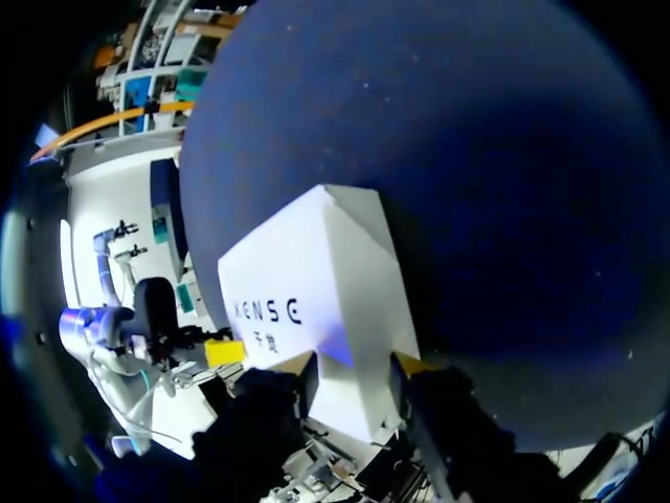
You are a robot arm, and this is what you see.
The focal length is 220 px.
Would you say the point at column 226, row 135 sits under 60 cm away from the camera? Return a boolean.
True
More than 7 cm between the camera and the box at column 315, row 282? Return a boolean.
True
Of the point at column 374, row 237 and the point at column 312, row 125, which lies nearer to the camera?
The point at column 374, row 237.
